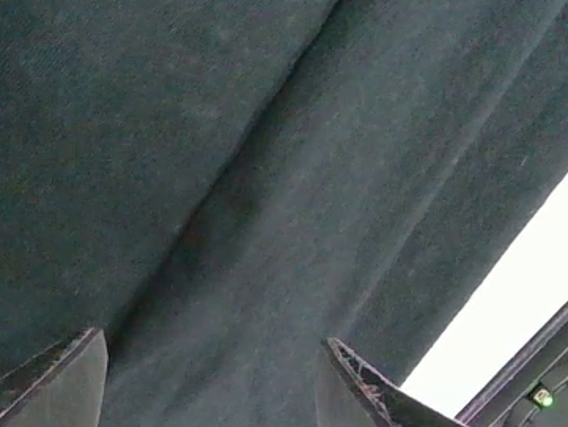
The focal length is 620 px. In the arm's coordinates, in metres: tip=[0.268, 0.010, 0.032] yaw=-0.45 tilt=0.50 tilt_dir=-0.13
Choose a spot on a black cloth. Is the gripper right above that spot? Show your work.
Black cloth: at (225, 129)
Going straight down, the gripper lands at: (182, 311)
Gap right in the image ≈ 0.015 m
Gap up in the image ≈ 0.044 m
Image right, in the arm's axes = (cos(yaw), sin(yaw)) = (cos(-0.45), sin(-0.45)) = (0.900, -0.435)
Image up, in the arm's axes = (-sin(yaw), cos(yaw)) = (0.435, 0.900)
Move = gap right × image right + gap up × image up = 0.015 × (0.900, -0.435) + 0.044 × (0.435, 0.900) = (0.033, 0.033) m
Goal = tip + move = (0.268, 0.010) + (0.033, 0.033) = (0.301, 0.043) m
Distance to move = √(0.033² + 0.033²) = 0.047 m
Lined up (within 0.02 m)? 0.047 ≥ 0.02, so no
